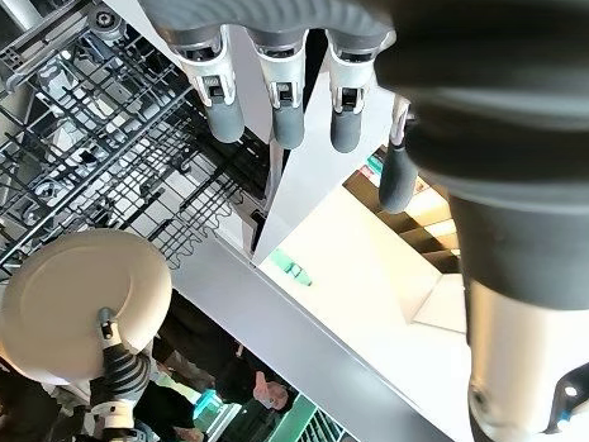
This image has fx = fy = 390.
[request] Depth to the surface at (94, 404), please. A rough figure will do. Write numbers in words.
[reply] forty-four centimetres
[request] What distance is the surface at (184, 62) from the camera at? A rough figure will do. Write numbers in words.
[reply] twelve centimetres
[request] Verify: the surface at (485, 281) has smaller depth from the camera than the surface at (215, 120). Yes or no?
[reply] yes
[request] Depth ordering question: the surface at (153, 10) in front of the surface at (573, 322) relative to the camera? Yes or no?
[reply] no
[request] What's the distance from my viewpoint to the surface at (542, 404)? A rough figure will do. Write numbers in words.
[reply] eight centimetres
